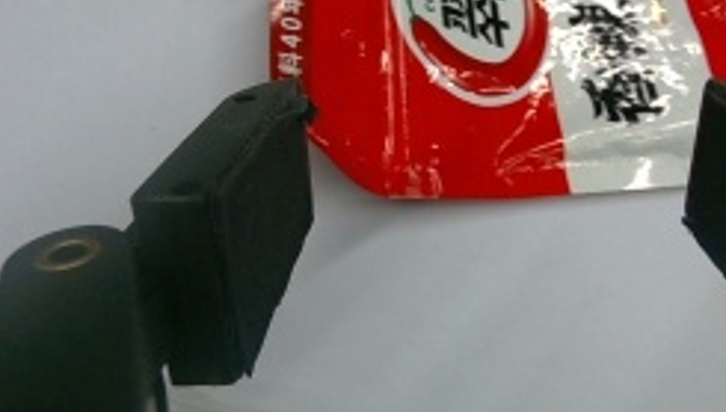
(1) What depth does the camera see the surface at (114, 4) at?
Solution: 231 millimetres, roughly.
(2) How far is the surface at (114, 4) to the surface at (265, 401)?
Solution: 142 millimetres
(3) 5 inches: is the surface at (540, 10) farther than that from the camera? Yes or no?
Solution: yes
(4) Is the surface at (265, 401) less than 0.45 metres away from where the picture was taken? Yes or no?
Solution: yes
